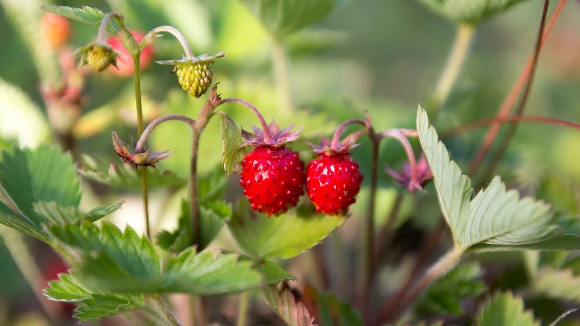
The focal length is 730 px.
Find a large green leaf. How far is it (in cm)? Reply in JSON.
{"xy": [144, 264], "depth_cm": 12.0}
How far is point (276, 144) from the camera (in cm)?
12.6
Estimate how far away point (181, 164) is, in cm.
16.9
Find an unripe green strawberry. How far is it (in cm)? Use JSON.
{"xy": [194, 77], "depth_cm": 11.7}
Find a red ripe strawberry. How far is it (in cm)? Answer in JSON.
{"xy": [272, 170], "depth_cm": 12.4}
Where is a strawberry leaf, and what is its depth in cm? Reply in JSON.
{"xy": [279, 231], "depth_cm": 13.7}
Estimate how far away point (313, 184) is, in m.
0.128
